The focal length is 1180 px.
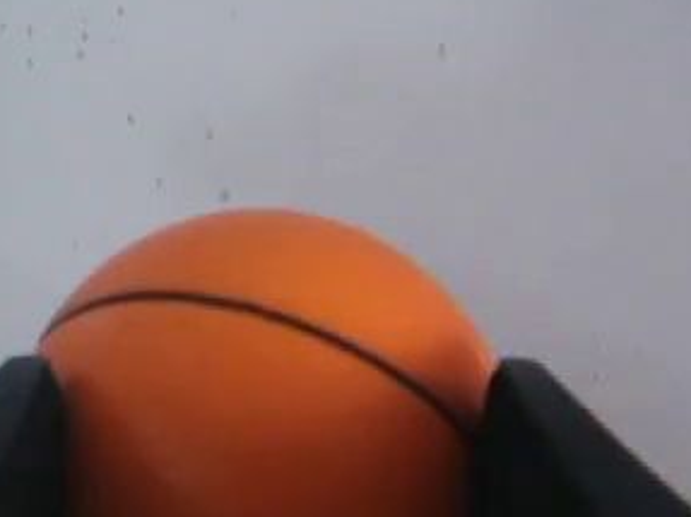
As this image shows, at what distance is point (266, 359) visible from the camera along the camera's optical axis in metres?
0.116

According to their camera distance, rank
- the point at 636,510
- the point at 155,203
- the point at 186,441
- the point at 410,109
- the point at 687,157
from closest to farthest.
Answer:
the point at 636,510 < the point at 186,441 < the point at 687,157 < the point at 410,109 < the point at 155,203

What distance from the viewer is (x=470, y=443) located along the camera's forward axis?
12.1cm

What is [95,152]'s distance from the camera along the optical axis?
28.1cm

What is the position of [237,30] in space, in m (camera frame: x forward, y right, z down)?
(0.239, -0.022, -0.047)

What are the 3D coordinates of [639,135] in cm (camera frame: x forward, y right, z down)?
(19.2, 4.7, -2.0)

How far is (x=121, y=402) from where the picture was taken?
116mm

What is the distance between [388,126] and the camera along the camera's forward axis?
0.731 ft

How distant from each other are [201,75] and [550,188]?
8.4 cm

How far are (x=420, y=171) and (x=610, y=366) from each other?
48mm

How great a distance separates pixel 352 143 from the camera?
0.754 feet

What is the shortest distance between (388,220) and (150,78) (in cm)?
6.8

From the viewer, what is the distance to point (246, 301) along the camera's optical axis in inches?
4.70

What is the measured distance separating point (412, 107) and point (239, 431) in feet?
0.379

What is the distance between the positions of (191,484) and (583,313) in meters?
0.113

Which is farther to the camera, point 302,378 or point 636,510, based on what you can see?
point 302,378

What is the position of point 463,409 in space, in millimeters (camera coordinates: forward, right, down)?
(122, 12, 15)

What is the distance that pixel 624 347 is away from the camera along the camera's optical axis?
0.208 metres

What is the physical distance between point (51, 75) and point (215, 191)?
0.184 feet

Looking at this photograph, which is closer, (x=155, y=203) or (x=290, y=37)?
(x=290, y=37)

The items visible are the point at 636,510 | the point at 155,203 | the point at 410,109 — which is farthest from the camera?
the point at 155,203

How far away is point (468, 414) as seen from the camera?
4.81 inches

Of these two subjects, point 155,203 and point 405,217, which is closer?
point 405,217
